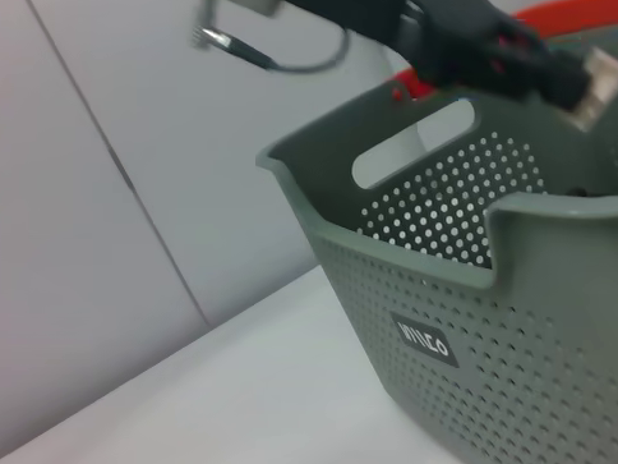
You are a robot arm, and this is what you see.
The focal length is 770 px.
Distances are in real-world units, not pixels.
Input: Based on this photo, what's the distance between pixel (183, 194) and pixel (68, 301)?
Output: 0.153 m
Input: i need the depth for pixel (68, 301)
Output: 0.787 m
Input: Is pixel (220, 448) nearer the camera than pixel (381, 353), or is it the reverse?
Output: pixel (381, 353)
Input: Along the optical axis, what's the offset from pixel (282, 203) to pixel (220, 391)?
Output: -0.162 m
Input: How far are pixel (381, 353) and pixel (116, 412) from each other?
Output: 0.350 m
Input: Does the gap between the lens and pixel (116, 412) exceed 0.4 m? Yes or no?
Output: yes
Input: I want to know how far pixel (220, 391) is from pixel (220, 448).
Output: 0.088 m
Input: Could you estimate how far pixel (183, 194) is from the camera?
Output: 0.806 m
